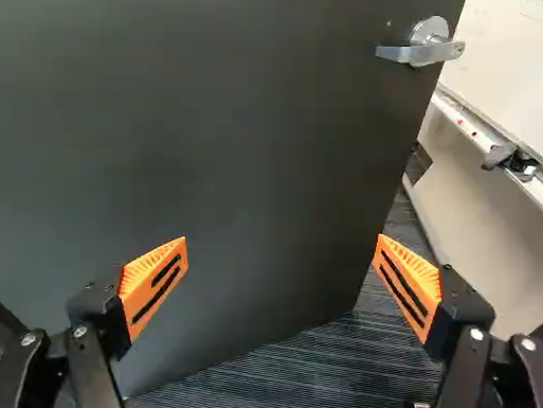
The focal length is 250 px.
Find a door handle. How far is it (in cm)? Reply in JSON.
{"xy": [431, 47], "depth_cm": 40.5}
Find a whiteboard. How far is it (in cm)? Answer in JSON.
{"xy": [530, 69], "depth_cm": 73.5}
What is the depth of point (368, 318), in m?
1.05
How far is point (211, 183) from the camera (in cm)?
47.1
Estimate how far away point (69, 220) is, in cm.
41.3
